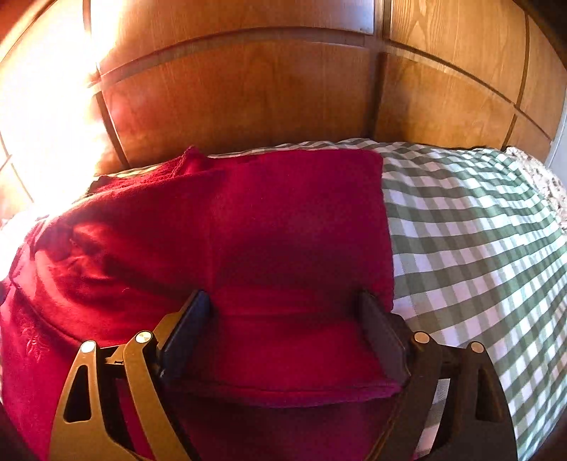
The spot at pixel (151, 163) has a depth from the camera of 29 centimetres.
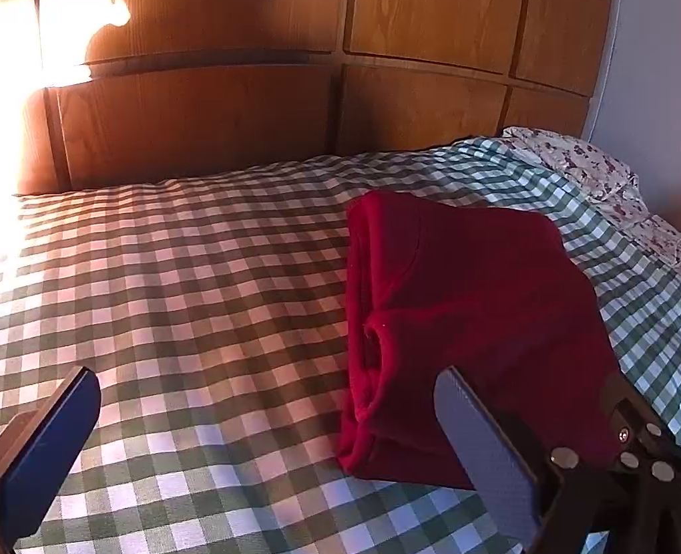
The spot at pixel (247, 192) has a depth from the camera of 44 centimetres.
